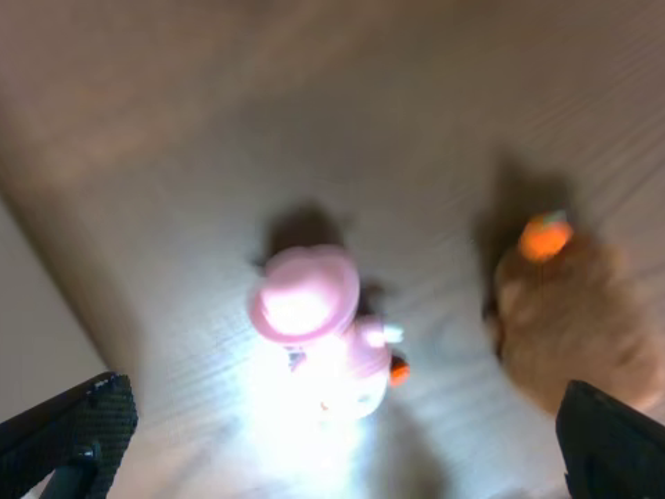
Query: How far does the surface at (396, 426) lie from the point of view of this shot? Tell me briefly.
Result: Roughly 12.5 inches.
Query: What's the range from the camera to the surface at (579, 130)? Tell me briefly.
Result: Looks like 10.7 inches.
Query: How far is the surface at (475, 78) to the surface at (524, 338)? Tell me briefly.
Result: Best guess: 6.0 inches.
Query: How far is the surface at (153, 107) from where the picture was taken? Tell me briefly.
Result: The surface at (153, 107) sits about 9.5 inches away.
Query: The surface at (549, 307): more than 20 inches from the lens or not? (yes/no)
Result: no
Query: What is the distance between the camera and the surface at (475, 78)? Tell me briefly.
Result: 10.1 inches.
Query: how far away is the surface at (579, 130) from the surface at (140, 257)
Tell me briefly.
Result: 10.8 inches
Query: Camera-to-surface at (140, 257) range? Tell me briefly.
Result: Close to 10.4 inches.
